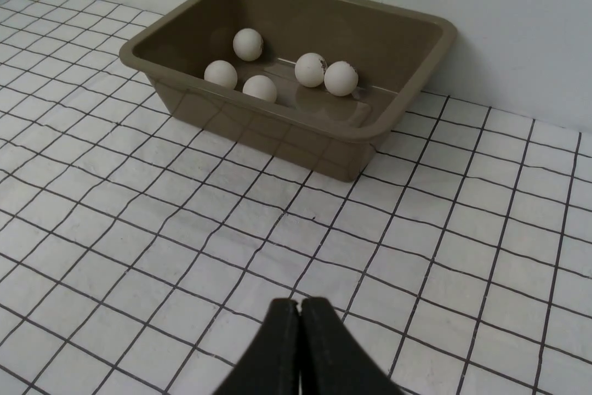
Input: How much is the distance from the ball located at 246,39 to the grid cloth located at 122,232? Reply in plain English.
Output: The ball located at 246,39 and the grid cloth located at 122,232 sit about 31.2cm from each other.
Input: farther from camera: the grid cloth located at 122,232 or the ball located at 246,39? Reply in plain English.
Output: In terms of distance to the camera, between the grid cloth located at 122,232 and the ball located at 246,39 the larger belongs to the ball.
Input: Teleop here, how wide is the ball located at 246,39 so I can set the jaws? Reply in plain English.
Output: Measured across, the ball located at 246,39 comes to 3.9cm.
